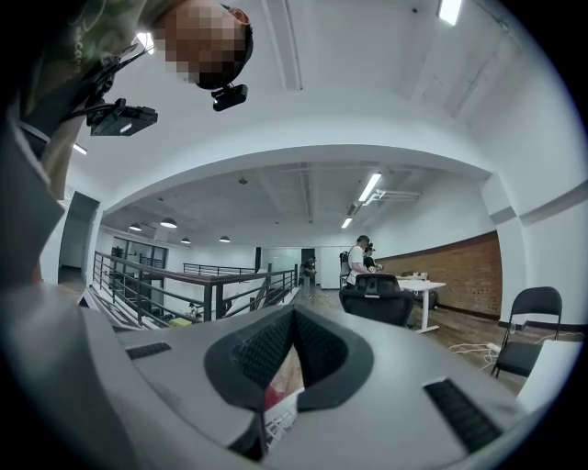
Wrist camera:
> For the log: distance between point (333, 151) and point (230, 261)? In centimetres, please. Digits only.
568.3
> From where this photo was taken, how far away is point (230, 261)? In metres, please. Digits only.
5.486
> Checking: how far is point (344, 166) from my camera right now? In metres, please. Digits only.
2.754
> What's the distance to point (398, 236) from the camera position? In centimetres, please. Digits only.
369.2
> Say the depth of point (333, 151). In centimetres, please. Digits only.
109.8
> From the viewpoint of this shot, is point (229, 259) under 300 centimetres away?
No.
